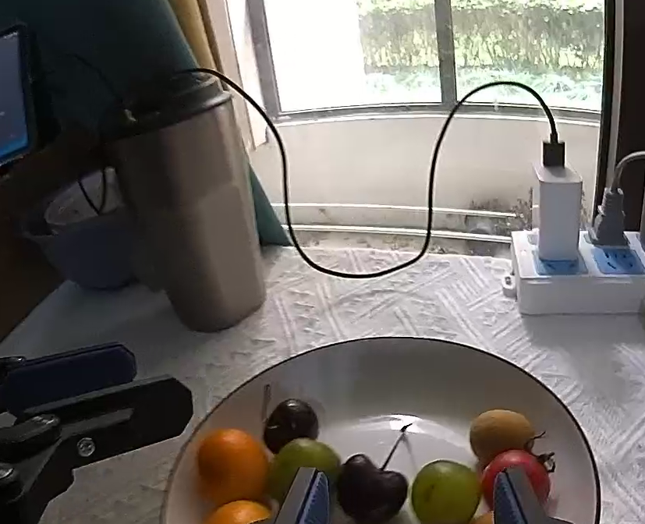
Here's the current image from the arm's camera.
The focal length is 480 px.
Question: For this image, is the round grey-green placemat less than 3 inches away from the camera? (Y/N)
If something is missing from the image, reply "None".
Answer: None

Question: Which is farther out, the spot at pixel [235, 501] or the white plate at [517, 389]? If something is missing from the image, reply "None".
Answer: the white plate at [517, 389]

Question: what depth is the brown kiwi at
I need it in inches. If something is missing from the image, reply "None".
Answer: approx. 7.0 inches

